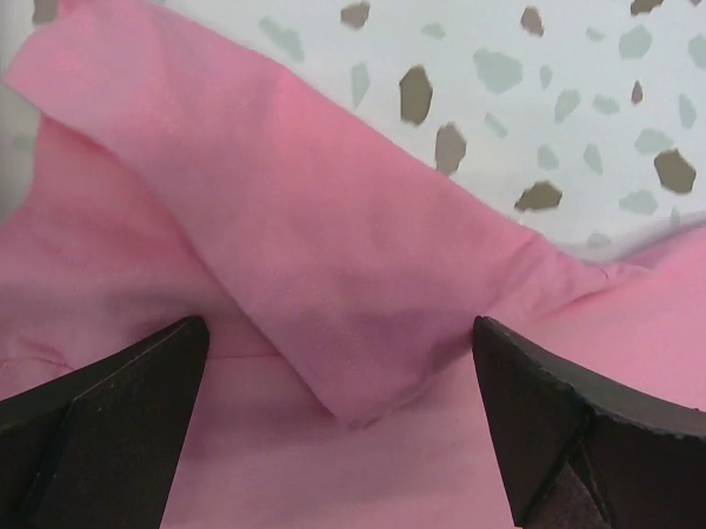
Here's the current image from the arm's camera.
- On which side, left or right, of the fingers is the pink cloth at column 205, row 187? Format: JSON
- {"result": "left"}
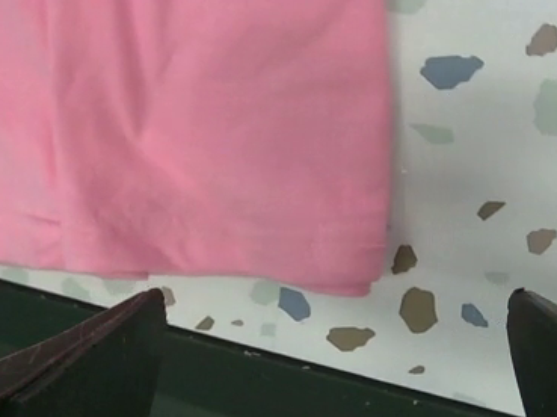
- On which side, left or right, of the fingers is the pink cloth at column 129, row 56? Format: JSON
- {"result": "left"}
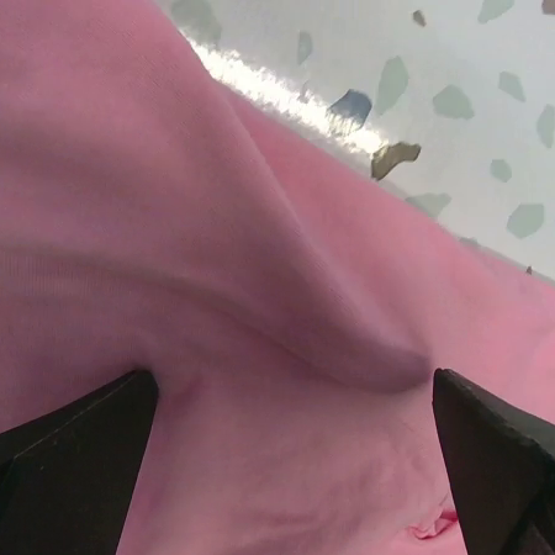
- On which side, left or right, of the fingers is the pink cloth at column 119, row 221? Format: JSON
- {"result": "left"}
